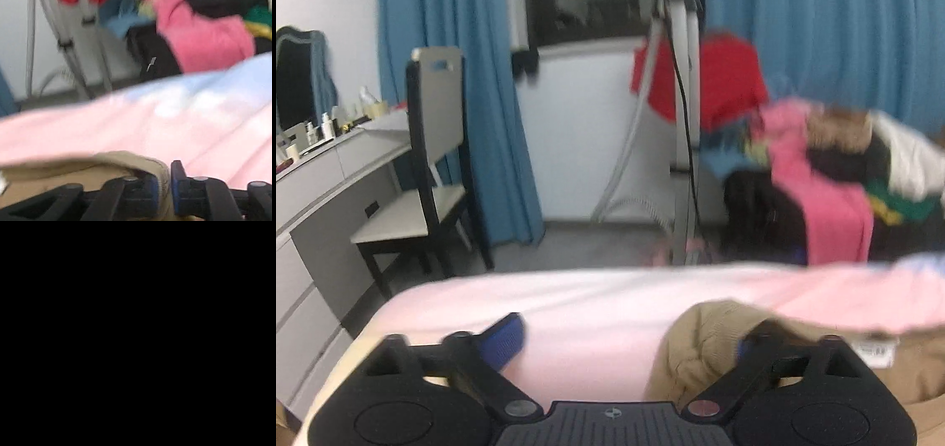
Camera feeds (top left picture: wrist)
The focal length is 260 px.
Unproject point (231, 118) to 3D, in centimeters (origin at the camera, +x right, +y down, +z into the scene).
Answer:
(7.7, 0.7, 20.4)

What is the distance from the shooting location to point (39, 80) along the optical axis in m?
1.411

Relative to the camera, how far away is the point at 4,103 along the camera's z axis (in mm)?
1402

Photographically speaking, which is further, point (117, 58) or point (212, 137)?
point (117, 58)

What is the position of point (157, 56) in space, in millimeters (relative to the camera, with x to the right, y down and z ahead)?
(61, -159, 767)

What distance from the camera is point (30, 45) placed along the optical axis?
0.844m

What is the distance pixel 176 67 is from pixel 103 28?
41.9 cm

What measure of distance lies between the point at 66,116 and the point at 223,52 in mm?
566

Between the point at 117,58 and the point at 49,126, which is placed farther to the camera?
the point at 117,58

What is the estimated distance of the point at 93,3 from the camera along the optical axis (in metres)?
0.886

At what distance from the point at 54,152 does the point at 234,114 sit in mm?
156

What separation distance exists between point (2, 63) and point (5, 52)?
7.5cm

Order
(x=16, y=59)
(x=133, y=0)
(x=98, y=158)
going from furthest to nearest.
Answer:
(x=16, y=59)
(x=133, y=0)
(x=98, y=158)

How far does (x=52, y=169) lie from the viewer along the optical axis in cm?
15.5

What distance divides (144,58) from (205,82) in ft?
1.881

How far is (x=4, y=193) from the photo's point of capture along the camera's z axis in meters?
0.150

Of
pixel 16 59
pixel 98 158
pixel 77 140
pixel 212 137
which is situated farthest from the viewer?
pixel 16 59

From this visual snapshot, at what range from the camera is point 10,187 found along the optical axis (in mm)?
155

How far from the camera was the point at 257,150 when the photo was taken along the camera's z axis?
174 mm

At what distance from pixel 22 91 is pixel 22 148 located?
136.9 centimetres

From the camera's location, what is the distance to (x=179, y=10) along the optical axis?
0.839 metres

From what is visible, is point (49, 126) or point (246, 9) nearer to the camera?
point (49, 126)

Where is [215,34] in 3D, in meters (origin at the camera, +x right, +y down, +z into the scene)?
(0.233, -0.225, 0.731)
